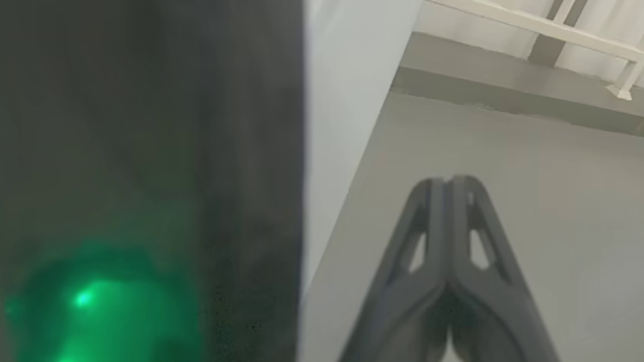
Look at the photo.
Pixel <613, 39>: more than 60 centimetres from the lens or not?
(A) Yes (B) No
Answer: (A) Yes
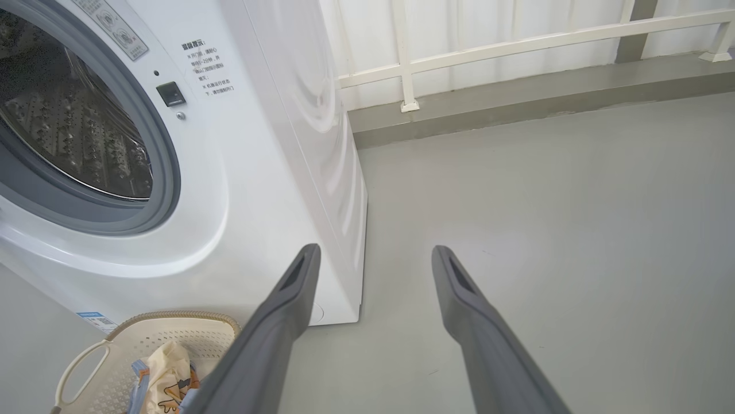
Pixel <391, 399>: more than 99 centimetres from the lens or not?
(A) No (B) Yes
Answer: (A) No
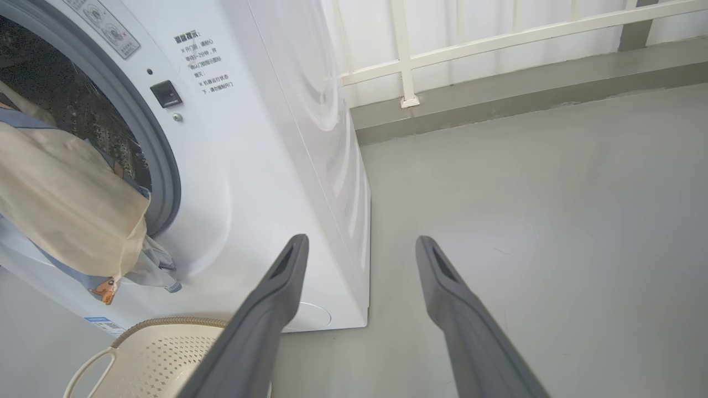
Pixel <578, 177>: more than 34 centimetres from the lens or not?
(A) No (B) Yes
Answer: (B) Yes
